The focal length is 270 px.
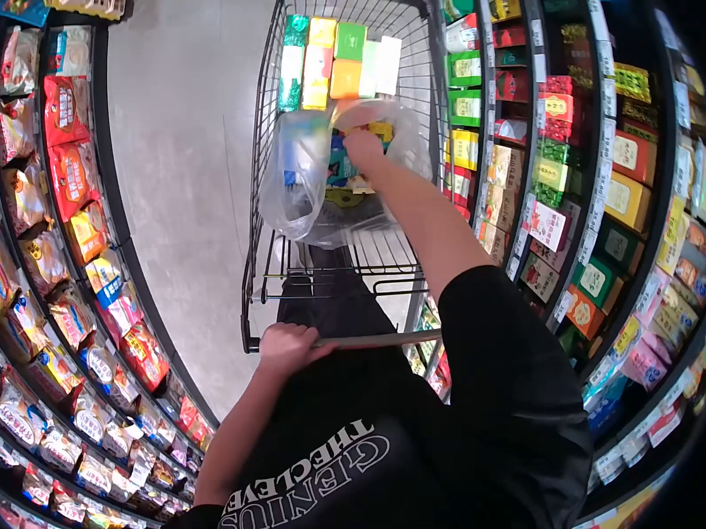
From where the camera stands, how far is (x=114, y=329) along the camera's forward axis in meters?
0.95

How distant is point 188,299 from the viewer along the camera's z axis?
1.35 meters

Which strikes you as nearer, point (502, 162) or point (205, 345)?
point (502, 162)

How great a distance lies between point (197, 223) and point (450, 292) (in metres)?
1.23

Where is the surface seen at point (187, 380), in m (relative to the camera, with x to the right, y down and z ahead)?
(-1.216, 0.910, 1.639)

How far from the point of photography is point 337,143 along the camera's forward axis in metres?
0.70

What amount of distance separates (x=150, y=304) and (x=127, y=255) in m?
0.38

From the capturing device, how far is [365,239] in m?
0.59

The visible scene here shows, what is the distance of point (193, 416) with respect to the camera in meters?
1.60

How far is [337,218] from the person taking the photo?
2.278ft

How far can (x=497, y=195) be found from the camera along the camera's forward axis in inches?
34.20

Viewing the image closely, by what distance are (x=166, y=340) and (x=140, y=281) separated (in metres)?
0.46

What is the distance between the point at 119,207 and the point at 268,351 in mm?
1244

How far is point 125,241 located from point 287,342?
1.23m

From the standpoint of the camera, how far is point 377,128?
703 mm

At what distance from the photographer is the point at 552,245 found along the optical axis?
2.013 ft

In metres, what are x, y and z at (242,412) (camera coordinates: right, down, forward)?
(-0.174, 0.251, 0.375)

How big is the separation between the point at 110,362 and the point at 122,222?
731mm

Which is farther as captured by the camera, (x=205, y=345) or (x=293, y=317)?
(x=205, y=345)

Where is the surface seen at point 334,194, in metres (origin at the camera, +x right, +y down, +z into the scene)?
(-0.046, -0.184, 0.698)
